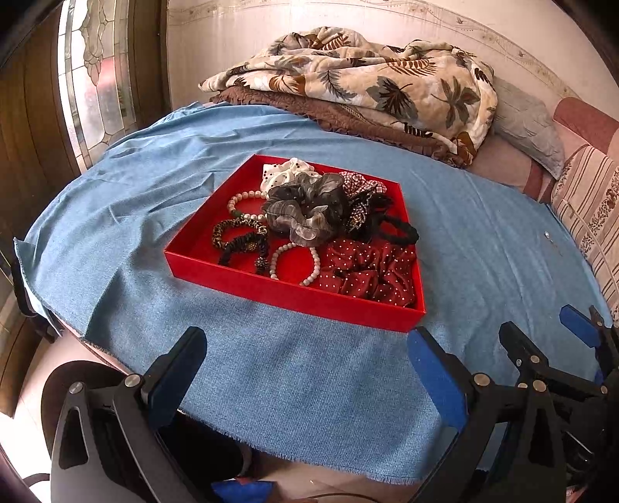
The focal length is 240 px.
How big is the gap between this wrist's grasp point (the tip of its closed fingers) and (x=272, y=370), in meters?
0.073

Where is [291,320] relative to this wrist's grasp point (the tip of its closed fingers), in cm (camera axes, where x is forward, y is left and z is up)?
(7.0, 1.4, -1.8)

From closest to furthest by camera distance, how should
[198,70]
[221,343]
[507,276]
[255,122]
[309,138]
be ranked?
[221,343] → [507,276] → [309,138] → [255,122] → [198,70]

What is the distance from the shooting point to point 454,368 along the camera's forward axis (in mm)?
70

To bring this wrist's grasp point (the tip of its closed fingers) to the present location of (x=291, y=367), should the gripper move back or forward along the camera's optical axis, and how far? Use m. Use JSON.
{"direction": "forward", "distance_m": 0.044}

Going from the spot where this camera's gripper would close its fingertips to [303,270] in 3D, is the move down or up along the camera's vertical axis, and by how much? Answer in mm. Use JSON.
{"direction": "up", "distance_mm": 24}

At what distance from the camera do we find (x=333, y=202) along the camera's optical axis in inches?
10.21

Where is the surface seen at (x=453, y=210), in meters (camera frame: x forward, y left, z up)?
(0.378, -0.273, 0.092)

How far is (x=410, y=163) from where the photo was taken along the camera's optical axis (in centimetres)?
49.6

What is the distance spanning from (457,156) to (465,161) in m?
0.031

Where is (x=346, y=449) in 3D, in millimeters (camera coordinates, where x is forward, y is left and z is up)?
(135, -29, -143)

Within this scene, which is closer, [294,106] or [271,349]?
[271,349]

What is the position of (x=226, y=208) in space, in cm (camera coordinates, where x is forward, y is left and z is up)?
(28.8, 10.4, 6.5)

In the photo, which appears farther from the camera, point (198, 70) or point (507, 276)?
point (198, 70)

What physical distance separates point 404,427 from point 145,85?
136.8cm

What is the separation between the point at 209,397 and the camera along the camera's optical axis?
152 millimetres

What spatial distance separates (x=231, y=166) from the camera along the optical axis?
0.382m

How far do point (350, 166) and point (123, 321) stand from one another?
0.438 meters

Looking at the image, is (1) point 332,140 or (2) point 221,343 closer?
(2) point 221,343

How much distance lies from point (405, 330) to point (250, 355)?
137 mm

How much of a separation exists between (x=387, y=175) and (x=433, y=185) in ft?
0.359

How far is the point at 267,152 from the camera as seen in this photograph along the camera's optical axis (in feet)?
1.416

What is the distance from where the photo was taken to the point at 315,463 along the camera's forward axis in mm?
128

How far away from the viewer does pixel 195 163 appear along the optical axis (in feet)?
1.246

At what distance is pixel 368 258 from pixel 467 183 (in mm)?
463

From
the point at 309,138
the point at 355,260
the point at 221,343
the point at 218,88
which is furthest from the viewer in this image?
the point at 218,88

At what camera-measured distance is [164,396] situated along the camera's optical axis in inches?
2.42
